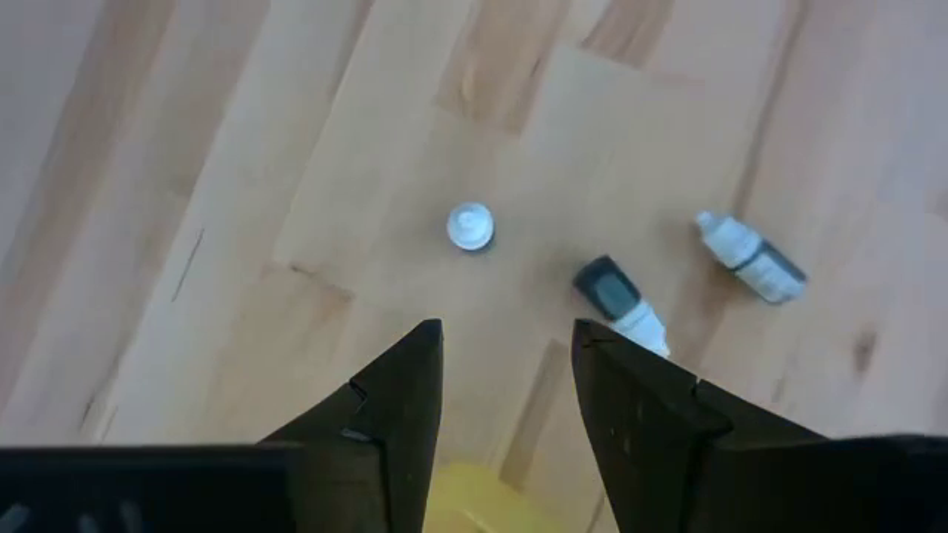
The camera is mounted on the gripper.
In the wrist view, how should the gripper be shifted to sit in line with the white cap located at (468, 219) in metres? left 0.012, up 0.010
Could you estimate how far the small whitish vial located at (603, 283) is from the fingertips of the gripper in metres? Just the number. 0.097
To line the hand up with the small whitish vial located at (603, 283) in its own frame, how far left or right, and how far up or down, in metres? right 0.043, down 0.020
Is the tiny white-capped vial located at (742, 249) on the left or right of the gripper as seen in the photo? right
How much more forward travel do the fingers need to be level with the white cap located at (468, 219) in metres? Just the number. 0.071
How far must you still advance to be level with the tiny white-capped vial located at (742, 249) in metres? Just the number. 0.089
